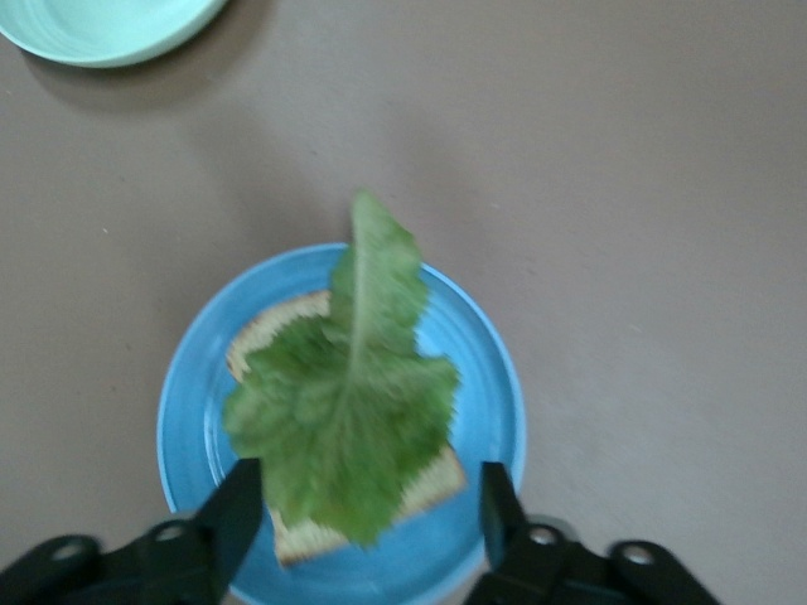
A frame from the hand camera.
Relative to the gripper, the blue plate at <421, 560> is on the right.
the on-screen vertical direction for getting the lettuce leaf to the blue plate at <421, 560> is down
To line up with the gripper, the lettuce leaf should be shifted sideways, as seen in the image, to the right.
